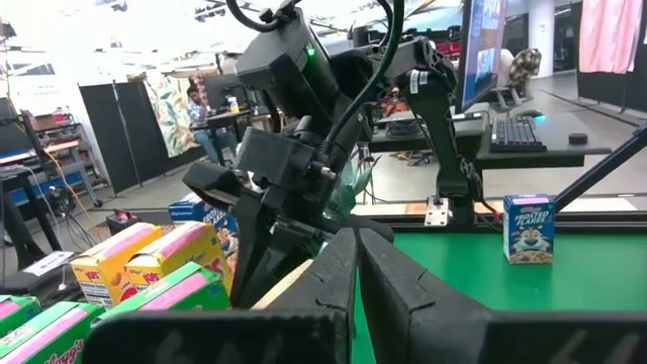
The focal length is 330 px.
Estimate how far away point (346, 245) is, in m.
0.090
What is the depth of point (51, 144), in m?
4.384
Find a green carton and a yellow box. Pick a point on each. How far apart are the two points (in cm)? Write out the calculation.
Green carton: at (45, 342), depth: about 19.2 cm
Yellow box: at (189, 244), depth: about 29.6 cm
Offset in the image plane: about 5.8 cm
Depth offset = 29.6 - 19.2 = 10.4 cm
Distance = sqrt(offset in the image plane^2 + depth offset^2) = sqrt(5.8^2 + 10.4^2) = 11.9 cm
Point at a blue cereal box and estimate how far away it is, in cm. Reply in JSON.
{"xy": [529, 208], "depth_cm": 57.0}
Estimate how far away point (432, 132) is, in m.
0.611
